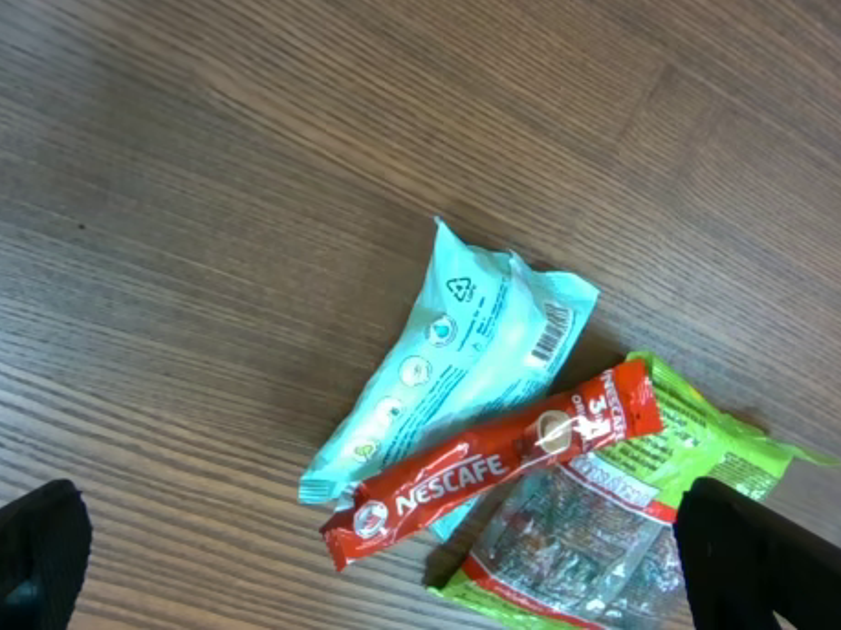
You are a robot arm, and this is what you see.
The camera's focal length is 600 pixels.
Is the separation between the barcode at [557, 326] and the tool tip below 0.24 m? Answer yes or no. Yes
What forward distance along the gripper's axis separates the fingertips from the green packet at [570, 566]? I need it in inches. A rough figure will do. About 5 in.
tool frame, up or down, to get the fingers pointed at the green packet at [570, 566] Go down.
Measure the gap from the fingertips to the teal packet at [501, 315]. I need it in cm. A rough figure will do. That's about 14 cm.
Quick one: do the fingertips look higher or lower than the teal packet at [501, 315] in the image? The fingertips are lower in the image.
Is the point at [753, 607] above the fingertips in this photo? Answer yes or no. No.
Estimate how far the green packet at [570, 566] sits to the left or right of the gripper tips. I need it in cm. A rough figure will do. Estimate: 9 cm to the right.
